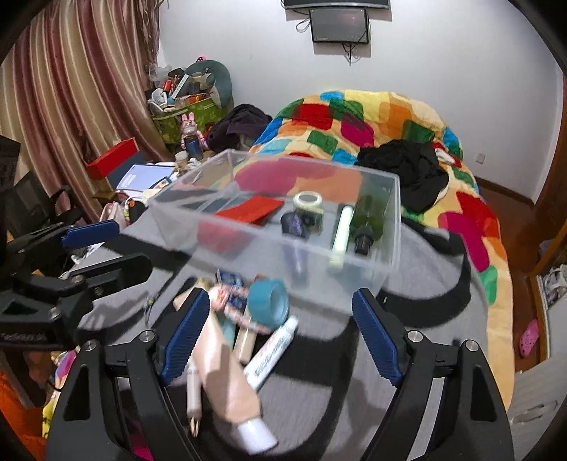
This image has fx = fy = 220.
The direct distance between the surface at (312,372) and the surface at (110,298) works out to 23.9 cm.
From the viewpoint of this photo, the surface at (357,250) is 21.3 cm away.
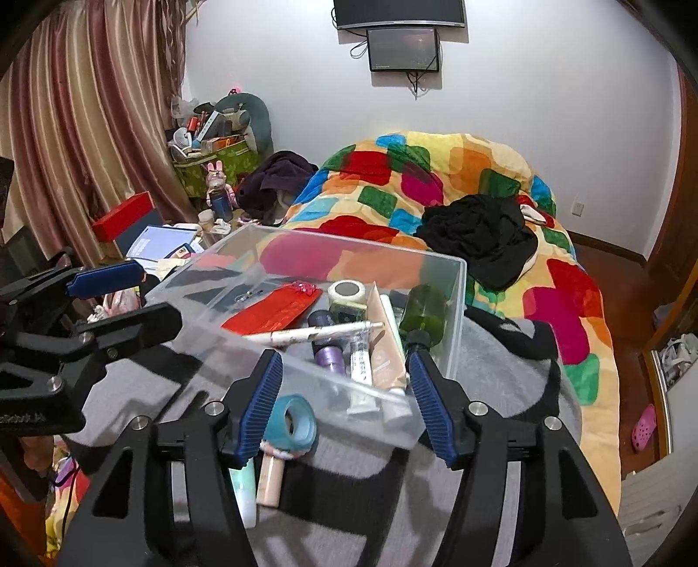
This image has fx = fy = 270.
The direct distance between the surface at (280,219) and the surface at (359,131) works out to 95.3 cm.
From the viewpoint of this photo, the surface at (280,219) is 98.8 cm away.
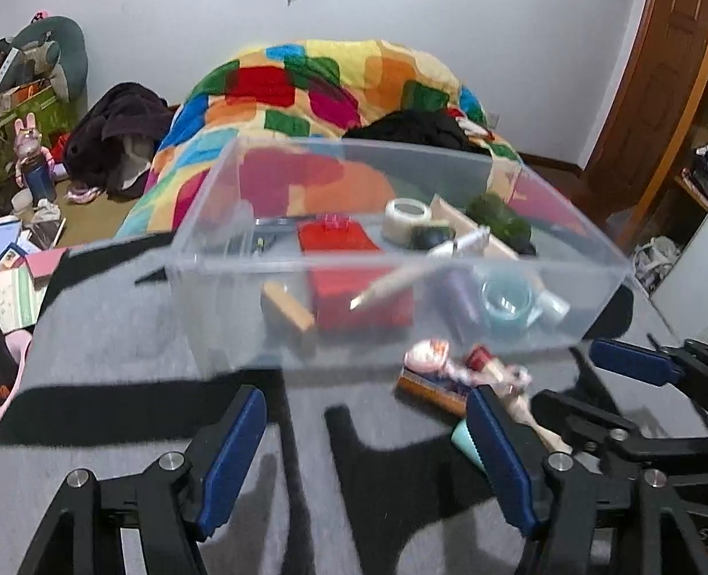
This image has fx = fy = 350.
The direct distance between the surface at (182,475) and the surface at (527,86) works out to 225.1 cm.
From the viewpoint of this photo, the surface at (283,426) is 15.4 cm away.
